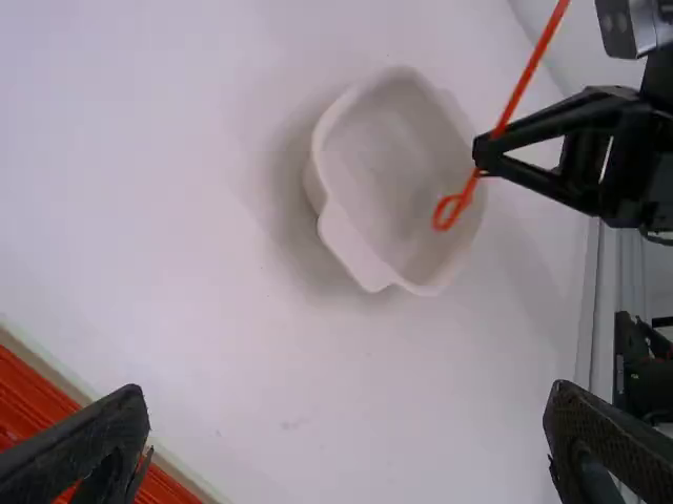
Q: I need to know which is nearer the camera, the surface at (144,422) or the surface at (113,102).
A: surface at (144,422)
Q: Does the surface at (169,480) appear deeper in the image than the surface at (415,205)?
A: No
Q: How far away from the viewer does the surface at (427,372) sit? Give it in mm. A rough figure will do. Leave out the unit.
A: 312
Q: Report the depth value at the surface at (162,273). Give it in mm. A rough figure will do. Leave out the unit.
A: 205
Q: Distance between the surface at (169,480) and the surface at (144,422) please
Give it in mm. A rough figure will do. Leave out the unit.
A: 104
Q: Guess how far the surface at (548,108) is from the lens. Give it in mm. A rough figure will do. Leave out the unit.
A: 249
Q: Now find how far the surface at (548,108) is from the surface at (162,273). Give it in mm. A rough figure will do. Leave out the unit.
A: 242
